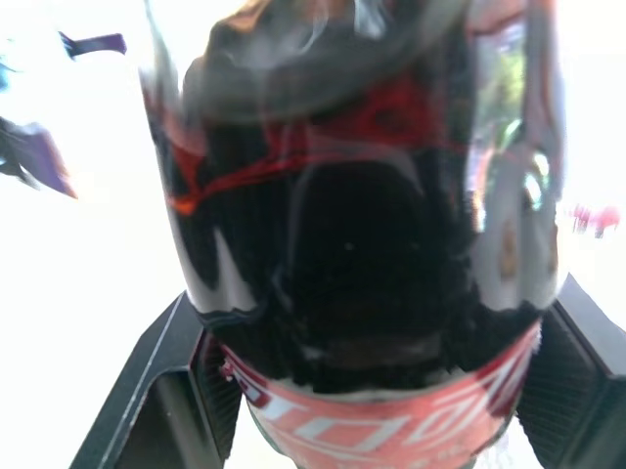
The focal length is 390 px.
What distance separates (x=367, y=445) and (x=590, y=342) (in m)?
0.038

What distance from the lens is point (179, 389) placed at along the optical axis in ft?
0.198

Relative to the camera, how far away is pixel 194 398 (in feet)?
0.204

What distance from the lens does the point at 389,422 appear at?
0.190ft

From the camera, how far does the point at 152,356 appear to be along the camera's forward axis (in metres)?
0.061

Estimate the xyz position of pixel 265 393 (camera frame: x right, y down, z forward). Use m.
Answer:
(-0.007, 0.026, 0.061)

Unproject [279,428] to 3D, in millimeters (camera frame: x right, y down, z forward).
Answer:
(-5, 33, 64)

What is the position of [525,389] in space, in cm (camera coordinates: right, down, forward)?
(3.8, 2.7, 6.7)

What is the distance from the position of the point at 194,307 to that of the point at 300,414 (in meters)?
0.024

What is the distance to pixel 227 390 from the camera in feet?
0.220

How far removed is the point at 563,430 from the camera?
61 mm

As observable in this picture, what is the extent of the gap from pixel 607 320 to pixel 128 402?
0.076 m

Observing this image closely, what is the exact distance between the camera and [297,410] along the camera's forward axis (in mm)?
60

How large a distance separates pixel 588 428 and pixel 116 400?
2.81 inches

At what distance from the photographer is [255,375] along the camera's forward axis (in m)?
0.061

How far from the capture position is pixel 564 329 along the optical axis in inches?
2.44
